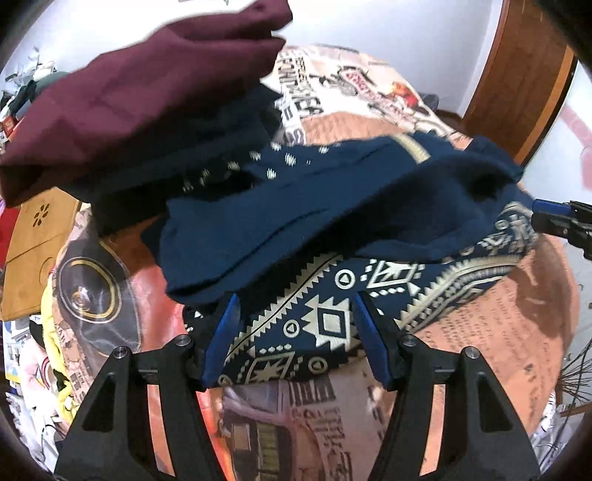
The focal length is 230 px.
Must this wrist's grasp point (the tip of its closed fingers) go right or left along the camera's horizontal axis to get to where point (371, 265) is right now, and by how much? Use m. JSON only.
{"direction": "right", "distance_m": 0.048}

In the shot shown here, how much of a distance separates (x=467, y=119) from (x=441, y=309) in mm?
2267

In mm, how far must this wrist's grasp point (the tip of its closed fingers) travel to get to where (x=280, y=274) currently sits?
23

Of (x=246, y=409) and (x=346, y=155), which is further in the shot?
(x=346, y=155)

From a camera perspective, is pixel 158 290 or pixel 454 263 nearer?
pixel 454 263

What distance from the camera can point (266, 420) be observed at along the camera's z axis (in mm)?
118

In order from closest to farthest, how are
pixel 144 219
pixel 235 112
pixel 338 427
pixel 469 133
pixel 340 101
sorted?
pixel 338 427 → pixel 235 112 → pixel 144 219 → pixel 340 101 → pixel 469 133

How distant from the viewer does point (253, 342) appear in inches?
5.46

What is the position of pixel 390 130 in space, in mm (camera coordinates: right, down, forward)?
(152, -176, 311)

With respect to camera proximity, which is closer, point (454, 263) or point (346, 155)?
point (454, 263)

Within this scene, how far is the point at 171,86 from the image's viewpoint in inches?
3.86

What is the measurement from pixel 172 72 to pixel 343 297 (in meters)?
0.18

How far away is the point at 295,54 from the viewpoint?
44.2 centimetres

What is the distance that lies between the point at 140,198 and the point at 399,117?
49.2 cm

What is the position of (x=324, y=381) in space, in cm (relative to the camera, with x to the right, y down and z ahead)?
(1.8, 9.1, 12.5)

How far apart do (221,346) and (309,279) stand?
76 millimetres

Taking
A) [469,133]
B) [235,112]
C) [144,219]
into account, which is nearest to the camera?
[235,112]

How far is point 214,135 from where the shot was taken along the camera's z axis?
0.18 metres

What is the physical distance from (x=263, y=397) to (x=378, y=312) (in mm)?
103

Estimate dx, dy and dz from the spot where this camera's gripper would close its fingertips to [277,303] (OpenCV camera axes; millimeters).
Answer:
(-12, 8, 15)

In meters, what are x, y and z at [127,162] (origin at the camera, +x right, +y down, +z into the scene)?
(-0.144, -0.066, 0.146)

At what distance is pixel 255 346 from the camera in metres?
0.14

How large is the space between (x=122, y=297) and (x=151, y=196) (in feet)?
0.37

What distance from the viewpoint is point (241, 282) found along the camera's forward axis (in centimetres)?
12.4

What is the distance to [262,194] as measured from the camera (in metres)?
0.16

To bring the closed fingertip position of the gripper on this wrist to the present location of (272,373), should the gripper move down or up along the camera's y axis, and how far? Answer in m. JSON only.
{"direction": "down", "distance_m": 0.053}

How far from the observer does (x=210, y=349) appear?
0.238ft
